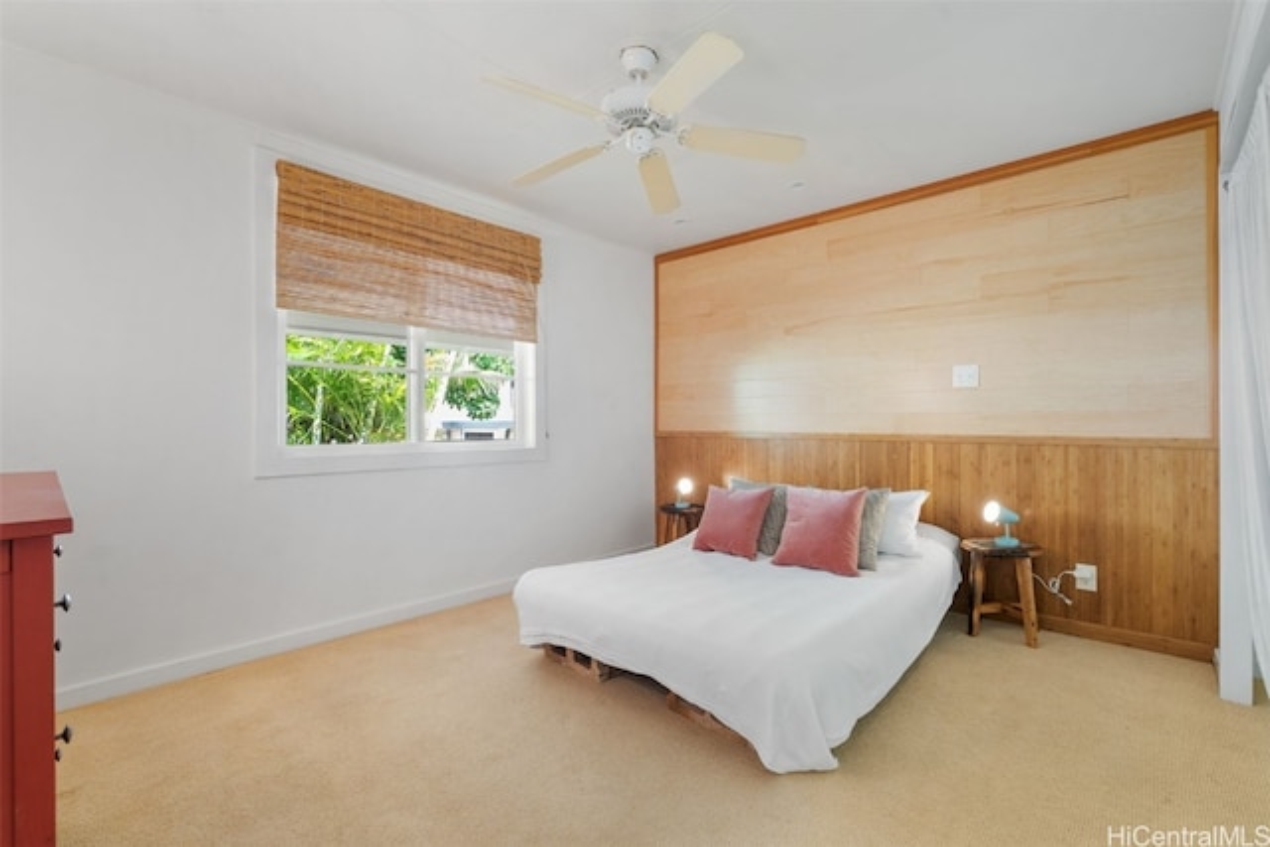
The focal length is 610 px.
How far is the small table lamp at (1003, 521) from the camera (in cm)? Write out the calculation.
Edge pixels: (998, 501), (998, 547)
Physical size: about 24.6 cm
Apparent size = 547 - 501 = 46 px
Distance from the camera = focal length * physical size / apparent size = 610 * 24.6 / 46 = 326.2 cm
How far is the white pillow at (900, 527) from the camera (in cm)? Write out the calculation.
Edge pixels: (909, 490), (894, 555)
Physical size: about 36.7 cm
Apparent size = sqrt((909 - 894)^2 + (555 - 490)^2) = 67 px
Distance from the camera = focal length * physical size / apparent size = 610 * 36.7 / 67 = 334.1 cm
